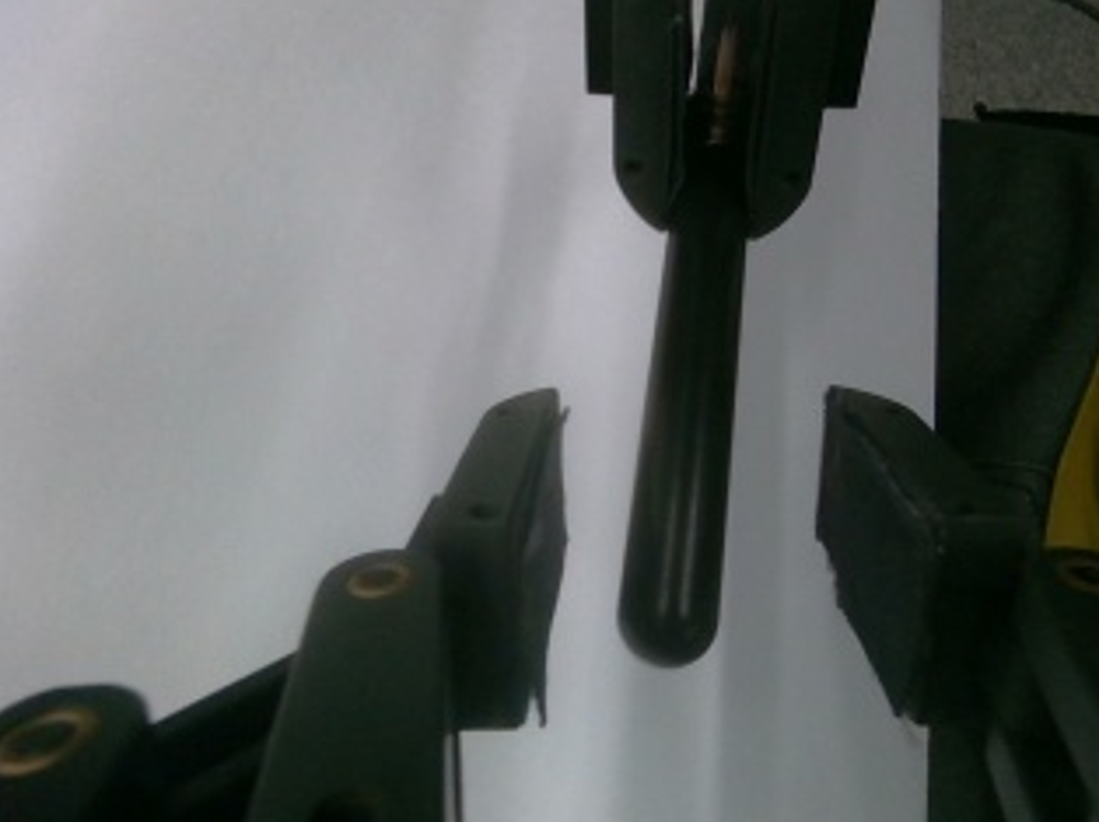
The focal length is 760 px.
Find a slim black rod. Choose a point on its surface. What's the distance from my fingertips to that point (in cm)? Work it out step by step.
Where the fingertips would meet: at (684, 452), depth ≈ 11.4 cm
Slim black rod: at (677, 512), depth ≈ 8.9 cm
Ahead = object depth − fingertip depth = 8.9 − 11.4 = -2.5 cm
Right of the fingertips ≈ -0.3 cm
Down from the fingertips ≈ 0.5 cm
Straight-line distance = √(ahead² + right² + down²) = √((-2.5)² + (-0.3)² + 0.5²) = 2.6 cm
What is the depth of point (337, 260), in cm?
19.4
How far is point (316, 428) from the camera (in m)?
0.18
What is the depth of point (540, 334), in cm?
18.9
